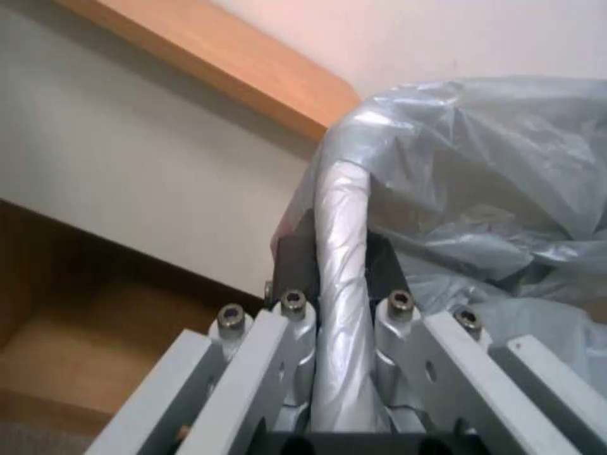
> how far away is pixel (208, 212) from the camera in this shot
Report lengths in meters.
about 0.280 m
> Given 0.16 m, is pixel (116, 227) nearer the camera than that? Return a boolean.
false
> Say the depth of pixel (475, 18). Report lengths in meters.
about 0.529 m
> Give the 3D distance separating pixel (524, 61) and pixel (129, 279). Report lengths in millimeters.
about 781 mm
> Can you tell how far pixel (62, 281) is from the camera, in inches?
about 19.0 in
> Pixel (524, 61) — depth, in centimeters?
about 55.9 cm
